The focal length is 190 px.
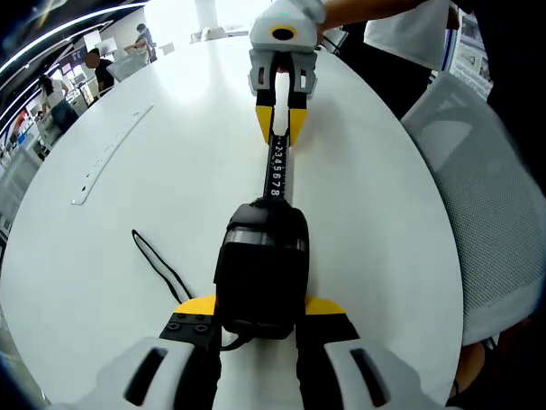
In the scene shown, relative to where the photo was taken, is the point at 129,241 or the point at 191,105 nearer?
the point at 129,241

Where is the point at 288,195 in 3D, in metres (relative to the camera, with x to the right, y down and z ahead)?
(0.017, -0.011, 0.205)

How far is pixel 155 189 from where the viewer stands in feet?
0.683

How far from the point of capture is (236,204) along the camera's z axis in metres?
0.197

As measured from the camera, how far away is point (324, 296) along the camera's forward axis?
14.8 centimetres

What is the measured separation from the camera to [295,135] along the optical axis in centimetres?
21.8

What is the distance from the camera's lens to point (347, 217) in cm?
19.1

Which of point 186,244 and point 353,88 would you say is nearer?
point 186,244

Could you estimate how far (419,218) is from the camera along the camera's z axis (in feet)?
0.625

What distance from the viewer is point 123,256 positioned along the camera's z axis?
0.158 m

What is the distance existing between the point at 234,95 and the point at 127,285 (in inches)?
14.96

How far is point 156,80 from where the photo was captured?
0.501 m

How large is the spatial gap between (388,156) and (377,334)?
0.246 metres

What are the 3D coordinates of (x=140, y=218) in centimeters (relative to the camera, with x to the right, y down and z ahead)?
(-15.6, 1.5, 18.4)

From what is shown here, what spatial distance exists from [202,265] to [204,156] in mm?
147

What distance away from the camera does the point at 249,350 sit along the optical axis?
12.0 cm

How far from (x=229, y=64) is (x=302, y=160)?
0.554m

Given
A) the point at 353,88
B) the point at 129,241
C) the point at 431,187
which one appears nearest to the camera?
the point at 129,241

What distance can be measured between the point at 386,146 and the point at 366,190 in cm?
12.1

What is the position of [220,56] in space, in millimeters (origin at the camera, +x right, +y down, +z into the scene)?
(-226, -660, 628)

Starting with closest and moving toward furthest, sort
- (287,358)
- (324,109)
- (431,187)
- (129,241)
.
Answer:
(287,358), (129,241), (431,187), (324,109)

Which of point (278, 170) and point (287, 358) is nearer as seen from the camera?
point (287, 358)

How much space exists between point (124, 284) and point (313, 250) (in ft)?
0.651
